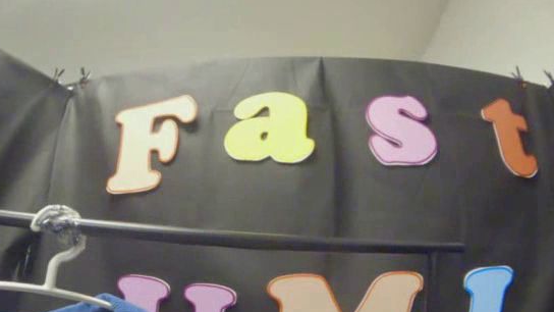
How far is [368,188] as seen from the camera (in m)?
0.746

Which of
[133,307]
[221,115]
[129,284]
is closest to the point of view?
[133,307]

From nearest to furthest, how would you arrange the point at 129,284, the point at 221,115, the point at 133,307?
the point at 133,307 → the point at 129,284 → the point at 221,115

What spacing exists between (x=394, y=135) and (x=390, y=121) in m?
0.046

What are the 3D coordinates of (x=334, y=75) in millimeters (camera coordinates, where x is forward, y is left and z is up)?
(939, -183, 268)

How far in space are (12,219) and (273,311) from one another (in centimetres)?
55.4

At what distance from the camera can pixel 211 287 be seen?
0.649m

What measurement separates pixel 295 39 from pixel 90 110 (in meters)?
0.802

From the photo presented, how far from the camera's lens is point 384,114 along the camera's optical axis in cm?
84.9

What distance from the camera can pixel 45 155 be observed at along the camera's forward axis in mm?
841

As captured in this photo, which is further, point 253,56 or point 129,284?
point 253,56

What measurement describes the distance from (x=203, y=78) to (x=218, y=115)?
0.186 metres

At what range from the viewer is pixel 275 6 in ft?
3.662

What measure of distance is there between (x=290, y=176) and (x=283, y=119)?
7.20 inches

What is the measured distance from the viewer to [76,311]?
262mm

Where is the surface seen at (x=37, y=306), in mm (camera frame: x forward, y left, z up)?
(628, 652, -474)

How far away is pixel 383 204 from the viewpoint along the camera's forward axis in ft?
2.375

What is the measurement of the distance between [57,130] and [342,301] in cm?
106.0

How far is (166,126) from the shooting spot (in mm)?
873

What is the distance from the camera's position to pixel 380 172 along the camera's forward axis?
0.764 m

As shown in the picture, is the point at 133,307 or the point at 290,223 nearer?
the point at 133,307

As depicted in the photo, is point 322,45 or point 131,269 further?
point 322,45

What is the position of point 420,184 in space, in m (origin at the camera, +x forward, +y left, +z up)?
(0.744, -0.357, -0.058)
